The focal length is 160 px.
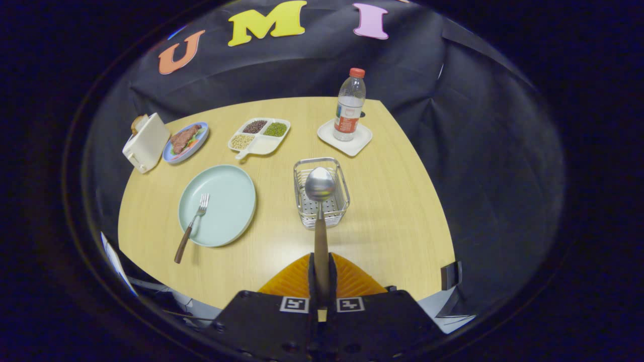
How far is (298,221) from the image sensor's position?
298 mm

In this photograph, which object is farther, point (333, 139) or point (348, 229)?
point (333, 139)

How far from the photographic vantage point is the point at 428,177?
0.371m

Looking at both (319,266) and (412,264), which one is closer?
(319,266)

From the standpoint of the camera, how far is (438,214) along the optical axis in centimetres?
30.7

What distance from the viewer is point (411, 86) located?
0.602 meters

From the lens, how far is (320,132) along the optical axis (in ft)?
1.448

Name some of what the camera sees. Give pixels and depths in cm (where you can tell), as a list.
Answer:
- white square coaster [354,144]: 42.4 cm
- round pale-green plate [217,205]: 29.3 cm
- clear water bottle [349,105]
- pale wooden table [392,211]: 31.3 cm
- wooden-handled steel fork [182,246]
- silver wire cutlery holder [309,208]

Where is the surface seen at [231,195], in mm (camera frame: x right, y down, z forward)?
(-207, 29, 309)

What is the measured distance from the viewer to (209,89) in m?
0.487

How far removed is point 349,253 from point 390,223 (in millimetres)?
105

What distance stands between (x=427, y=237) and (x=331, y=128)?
41.3 cm

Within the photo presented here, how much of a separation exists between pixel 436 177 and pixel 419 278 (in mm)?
818

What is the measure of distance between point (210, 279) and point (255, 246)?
14.6 cm

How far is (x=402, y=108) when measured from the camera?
2.421ft

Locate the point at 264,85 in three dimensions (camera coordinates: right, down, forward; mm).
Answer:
(-285, -523, 572)

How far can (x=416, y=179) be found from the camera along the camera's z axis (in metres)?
0.365
